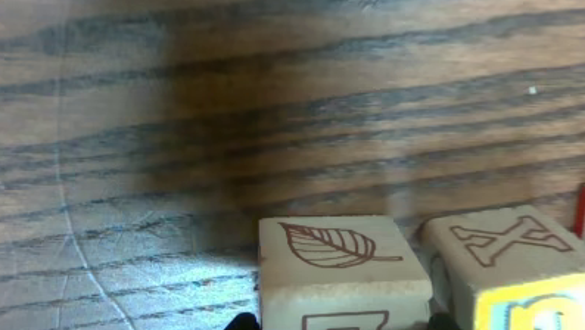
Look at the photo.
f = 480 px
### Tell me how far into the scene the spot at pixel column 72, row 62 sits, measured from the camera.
Approximately 9.5 cm.

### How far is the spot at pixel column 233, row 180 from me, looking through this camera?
Approximately 10.6 cm.

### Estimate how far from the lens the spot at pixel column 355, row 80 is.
Approximately 10.1 cm.

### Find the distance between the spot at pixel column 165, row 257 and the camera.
Approximately 11.1 cm.

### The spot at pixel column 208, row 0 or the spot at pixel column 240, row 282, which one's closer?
The spot at pixel column 208, row 0.

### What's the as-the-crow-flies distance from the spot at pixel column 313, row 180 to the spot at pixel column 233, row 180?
Approximately 1.7 cm.

